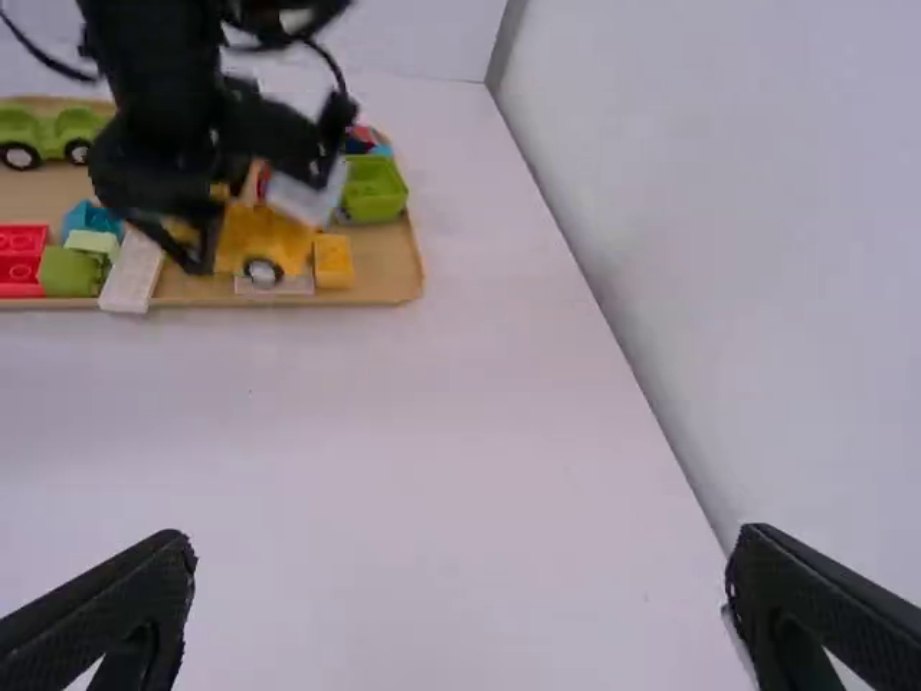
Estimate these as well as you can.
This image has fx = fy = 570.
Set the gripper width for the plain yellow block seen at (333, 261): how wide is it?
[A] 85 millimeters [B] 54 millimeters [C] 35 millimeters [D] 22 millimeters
C
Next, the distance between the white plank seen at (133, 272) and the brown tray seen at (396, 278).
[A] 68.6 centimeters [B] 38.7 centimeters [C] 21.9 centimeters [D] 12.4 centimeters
C
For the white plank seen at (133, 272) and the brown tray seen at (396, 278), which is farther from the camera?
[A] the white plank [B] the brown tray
B
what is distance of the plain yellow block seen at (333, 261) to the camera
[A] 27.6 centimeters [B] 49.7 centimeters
B
